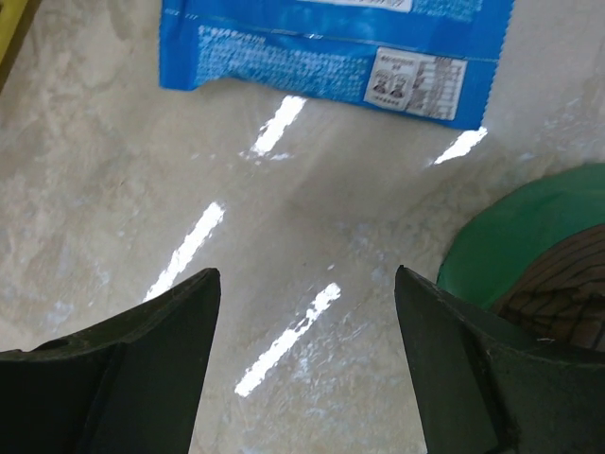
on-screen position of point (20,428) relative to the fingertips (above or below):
below
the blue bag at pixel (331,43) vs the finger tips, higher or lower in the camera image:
higher
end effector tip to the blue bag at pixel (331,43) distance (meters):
0.09
